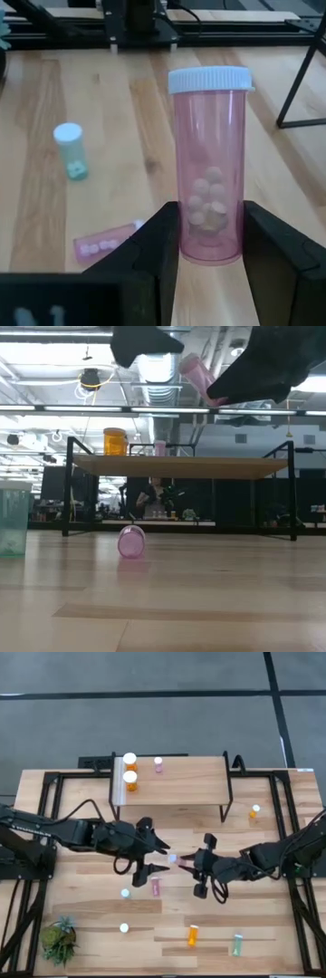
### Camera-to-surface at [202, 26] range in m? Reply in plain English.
The surface at [202, 26] has a depth from the camera of 0.580 m.

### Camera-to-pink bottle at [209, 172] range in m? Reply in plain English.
The pink bottle at [209, 172] has a depth from the camera of 0.092 m.

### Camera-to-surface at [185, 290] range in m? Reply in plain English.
The surface at [185, 290] has a depth from the camera of 0.254 m.

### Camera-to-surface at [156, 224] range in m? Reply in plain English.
The surface at [156, 224] has a depth from the camera of 0.083 m.

